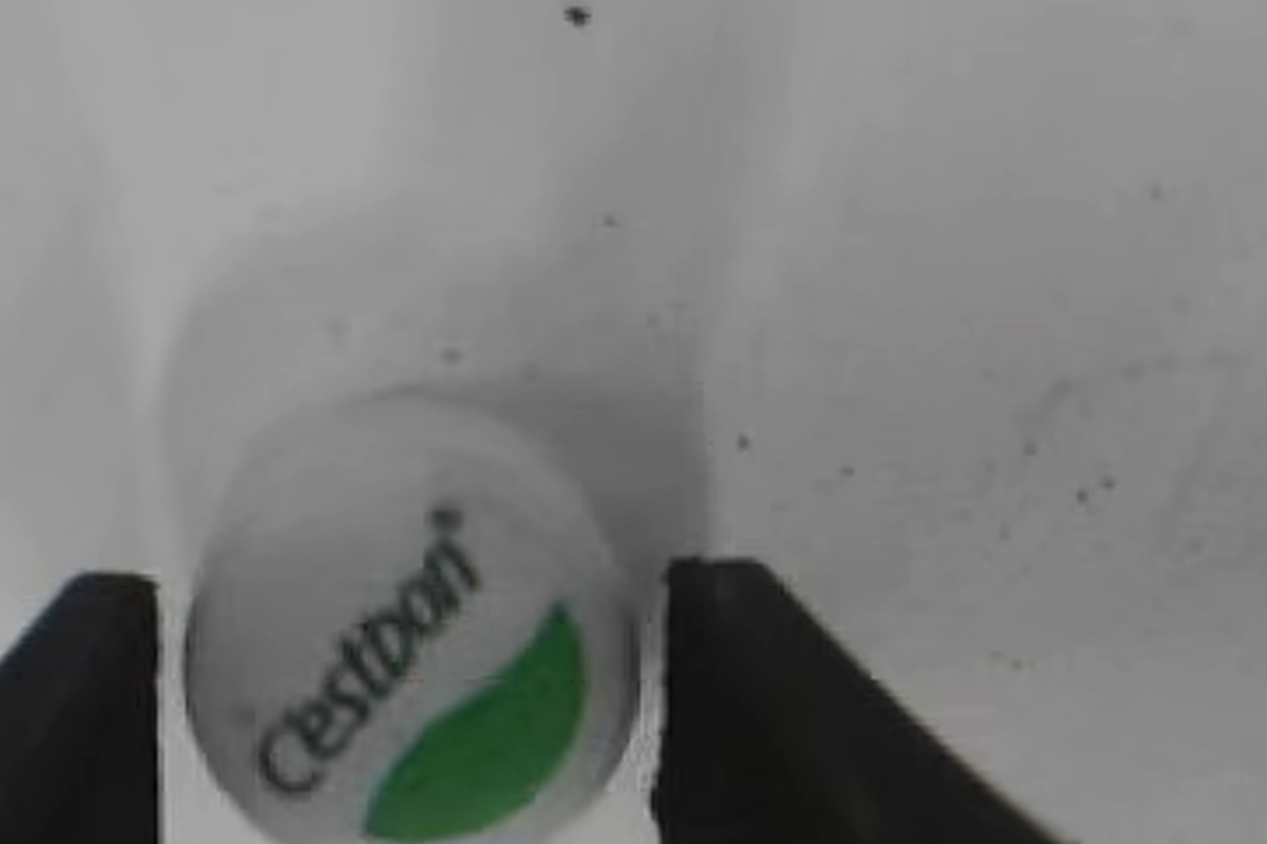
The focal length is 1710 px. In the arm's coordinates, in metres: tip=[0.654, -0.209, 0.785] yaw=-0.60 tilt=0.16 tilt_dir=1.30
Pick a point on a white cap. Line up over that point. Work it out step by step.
White cap: at (414, 688)
Going straight down, the gripper lands at: (415, 696)
Error right in the picture ≈ 0.000 m
Error up in the picture ≈ 0.006 m
Picture right, in the arm's axes = (cos(yaw), sin(yaw)) = (cos(-0.60), sin(-0.60)) = (0.825, -0.565)
Picture up, in the arm's axes = (-sin(yaw), cos(yaw)) = (0.565, 0.825)
Move = error right × picture right + error up × picture up = 0.000 × (0.825, -0.565) + 0.006 × (0.565, 0.825) = (0.003, 0.005) m
New position = tip + move = (0.654, -0.209) + (0.003, 0.005) = (0.657, -0.204) m
Distance to move = √(0.003² + 0.005²) = 0.006 m
Already lined up (within 0.02 m)? 0.006 < 0.02, so yes
